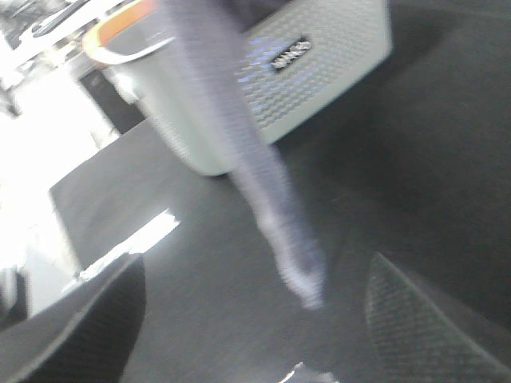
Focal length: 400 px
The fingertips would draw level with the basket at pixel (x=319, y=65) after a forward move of 386 millimetres.
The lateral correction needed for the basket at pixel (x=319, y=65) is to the right.
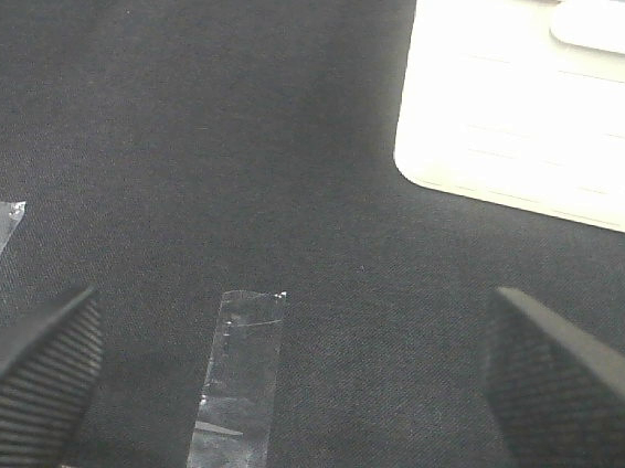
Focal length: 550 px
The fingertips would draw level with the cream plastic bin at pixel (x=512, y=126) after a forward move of 215 millimetres.
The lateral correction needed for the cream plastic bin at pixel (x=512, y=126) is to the right.
